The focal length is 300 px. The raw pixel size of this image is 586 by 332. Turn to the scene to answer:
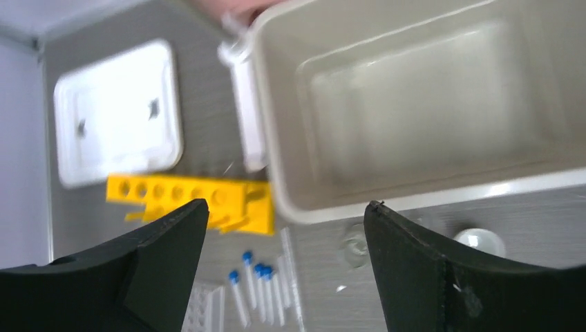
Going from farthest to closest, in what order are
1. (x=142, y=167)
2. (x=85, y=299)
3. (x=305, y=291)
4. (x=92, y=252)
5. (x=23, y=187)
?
(x=23, y=187) > (x=142, y=167) > (x=305, y=291) > (x=92, y=252) > (x=85, y=299)

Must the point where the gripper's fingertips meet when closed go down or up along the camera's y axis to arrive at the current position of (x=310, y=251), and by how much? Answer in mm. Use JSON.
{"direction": "down", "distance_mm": 97}

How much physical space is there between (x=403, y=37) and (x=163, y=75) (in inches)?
15.18

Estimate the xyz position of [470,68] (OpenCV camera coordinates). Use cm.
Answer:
(21.8, -12.1, 35.5)

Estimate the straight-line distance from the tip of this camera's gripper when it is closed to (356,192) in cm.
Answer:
26.6

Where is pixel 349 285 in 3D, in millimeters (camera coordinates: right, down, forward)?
(81, 155, 401)

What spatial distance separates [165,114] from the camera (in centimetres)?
51.0

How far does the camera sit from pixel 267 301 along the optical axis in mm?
438

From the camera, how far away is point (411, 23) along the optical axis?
0.340 meters

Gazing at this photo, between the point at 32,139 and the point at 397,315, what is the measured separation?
2.717 feet

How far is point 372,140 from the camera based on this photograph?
1.289 feet

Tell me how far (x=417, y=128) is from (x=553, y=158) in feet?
0.478

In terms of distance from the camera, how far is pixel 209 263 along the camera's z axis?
0.477 meters

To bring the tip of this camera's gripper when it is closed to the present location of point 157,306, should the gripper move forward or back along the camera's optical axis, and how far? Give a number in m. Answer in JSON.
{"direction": "back", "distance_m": 0.055}

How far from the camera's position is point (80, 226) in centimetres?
58.1

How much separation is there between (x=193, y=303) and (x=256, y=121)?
1.009ft

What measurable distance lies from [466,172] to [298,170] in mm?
206

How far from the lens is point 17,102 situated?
0.638 m

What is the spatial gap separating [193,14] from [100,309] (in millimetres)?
353

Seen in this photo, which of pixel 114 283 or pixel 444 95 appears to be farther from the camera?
pixel 444 95

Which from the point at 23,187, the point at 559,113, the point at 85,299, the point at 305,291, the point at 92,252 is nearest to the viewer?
the point at 85,299

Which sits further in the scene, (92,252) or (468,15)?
(468,15)

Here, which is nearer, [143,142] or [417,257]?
[417,257]

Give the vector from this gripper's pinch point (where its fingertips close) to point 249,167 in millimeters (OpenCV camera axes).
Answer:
(-55, -21, 283)

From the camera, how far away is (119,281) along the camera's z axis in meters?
0.073

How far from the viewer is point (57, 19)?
0.614 m

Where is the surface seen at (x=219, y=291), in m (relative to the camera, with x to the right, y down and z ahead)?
(-0.109, 0.190, 0.465)
